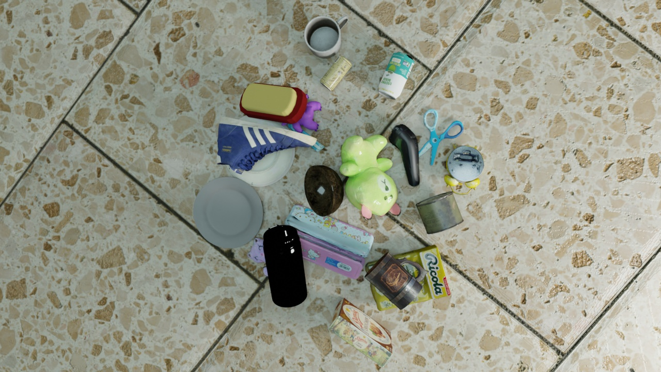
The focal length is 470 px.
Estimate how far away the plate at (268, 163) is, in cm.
115.9
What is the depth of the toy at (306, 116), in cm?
113.4
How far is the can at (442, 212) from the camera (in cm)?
109.5
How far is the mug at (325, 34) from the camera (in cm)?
111.5
